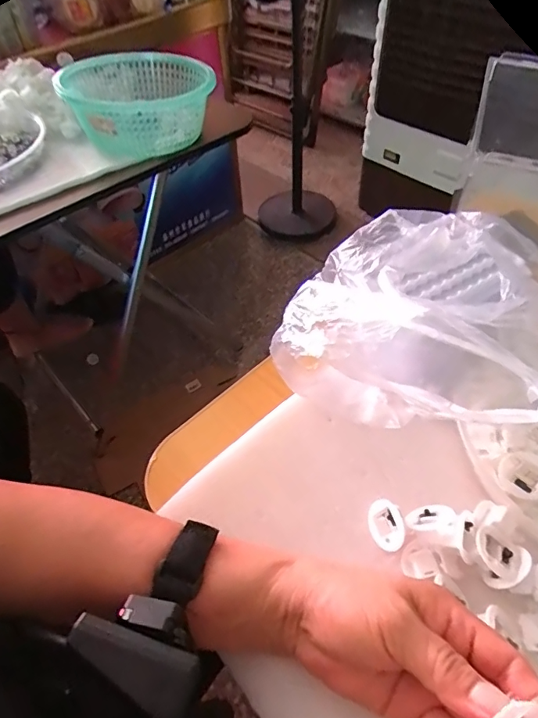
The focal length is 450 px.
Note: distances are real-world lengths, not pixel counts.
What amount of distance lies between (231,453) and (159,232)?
1.32 meters

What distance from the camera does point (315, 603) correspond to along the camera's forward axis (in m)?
0.25

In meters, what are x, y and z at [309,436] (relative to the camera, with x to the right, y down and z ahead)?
(0.033, 0.063, 0.364)

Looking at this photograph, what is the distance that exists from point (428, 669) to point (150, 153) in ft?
2.44

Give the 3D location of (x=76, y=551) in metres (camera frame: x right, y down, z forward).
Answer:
(-0.115, 0.115, 0.268)

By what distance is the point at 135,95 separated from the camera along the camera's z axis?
0.79m

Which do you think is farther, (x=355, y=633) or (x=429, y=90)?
(x=429, y=90)

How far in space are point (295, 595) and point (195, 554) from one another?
0.206ft

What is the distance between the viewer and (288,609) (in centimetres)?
25.4

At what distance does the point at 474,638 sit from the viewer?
0.23 m

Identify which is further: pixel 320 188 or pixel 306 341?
pixel 320 188

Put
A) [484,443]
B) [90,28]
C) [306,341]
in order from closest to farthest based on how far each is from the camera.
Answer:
[306,341], [484,443], [90,28]

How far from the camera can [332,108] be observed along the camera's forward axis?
2038mm

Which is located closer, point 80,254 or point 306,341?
point 306,341

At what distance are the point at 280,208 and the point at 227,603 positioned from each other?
64.32 inches

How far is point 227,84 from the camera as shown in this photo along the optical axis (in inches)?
54.53

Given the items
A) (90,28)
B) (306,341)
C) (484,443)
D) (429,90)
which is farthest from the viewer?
(429,90)

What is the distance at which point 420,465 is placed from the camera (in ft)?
1.13

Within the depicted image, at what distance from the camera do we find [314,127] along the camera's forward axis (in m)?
2.02

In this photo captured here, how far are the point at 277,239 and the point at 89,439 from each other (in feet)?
3.21

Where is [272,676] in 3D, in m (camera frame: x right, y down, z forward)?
(0.002, 0.195, 0.275)

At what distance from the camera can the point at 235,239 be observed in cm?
164.2

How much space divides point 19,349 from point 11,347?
3.2 centimetres
